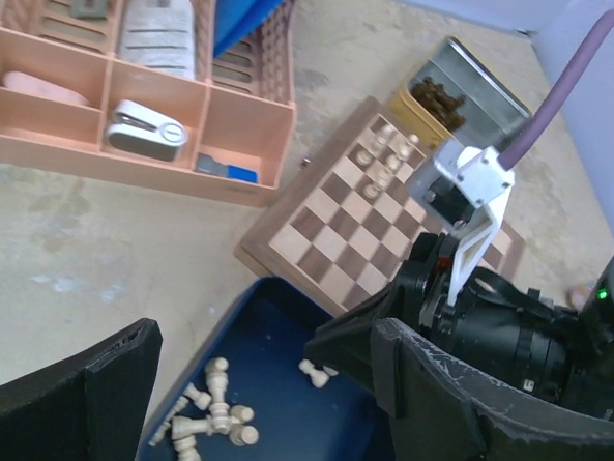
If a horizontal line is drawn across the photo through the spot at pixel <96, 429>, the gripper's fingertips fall above it.
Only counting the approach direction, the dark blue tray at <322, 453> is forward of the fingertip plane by 0.056m.
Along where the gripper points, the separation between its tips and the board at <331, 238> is 0.239m.
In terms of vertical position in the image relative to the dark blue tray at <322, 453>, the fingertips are further up.
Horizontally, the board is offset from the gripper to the right.
